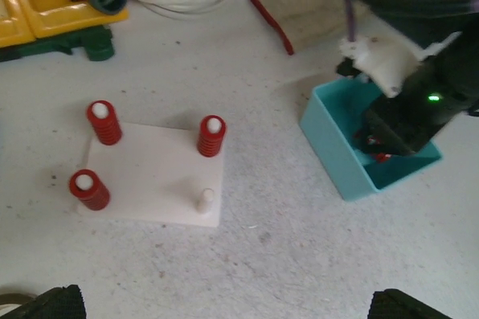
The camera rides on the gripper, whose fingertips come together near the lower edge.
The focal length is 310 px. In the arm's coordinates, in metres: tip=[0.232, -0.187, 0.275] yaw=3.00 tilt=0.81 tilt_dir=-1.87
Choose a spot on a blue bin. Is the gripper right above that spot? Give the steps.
Blue bin: at (331, 120)
Where the gripper would land: (193, 309)
Offset right in the image: about 0.149 m
Offset up in the image: about 0.204 m
Image right, in the arm's axes = (cos(yaw), sin(yaw)) = (cos(3.00), sin(3.00)) = (-0.990, 0.141)
Image up, in the arm's axes = (-sin(yaw), cos(yaw)) = (-0.141, -0.990)
Move = offset right * image right + offset up * image up = 0.149 * (-0.990, 0.141) + 0.204 * (-0.141, -0.990) = (-0.176, -0.181) m
New position = tip + move = (0.232, -0.187) + (-0.176, -0.181) = (0.056, -0.368) m
Length of the move = sqrt((-0.176)^2 + (-0.181)^2) = 0.252 m
Lined up (within 0.02 m)? 0.252 >= 0.02, so no
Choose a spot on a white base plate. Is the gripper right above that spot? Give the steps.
White base plate: at (154, 173)
Where the gripper would land: (193, 309)
Offset right in the image: about -0.051 m
Offset up in the image: about 0.152 m
Image right, in the arm's axes = (cos(yaw), sin(yaw)) = (cos(3.00), sin(3.00)) = (-0.990, 0.141)
Image up, in the arm's axes = (-sin(yaw), cos(yaw)) = (-0.141, -0.990)
Move = offset right * image right + offset up * image up = -0.051 * (-0.990, 0.141) + 0.152 * (-0.141, -0.990) = (0.029, -0.158) m
New position = tip + move = (0.232, -0.187) + (0.029, -0.158) = (0.261, -0.345) m
Length of the move = sqrt(0.029^2 + (-0.158)^2) = 0.161 m
Lined up (within 0.02 m)? 0.161 >= 0.02, so no
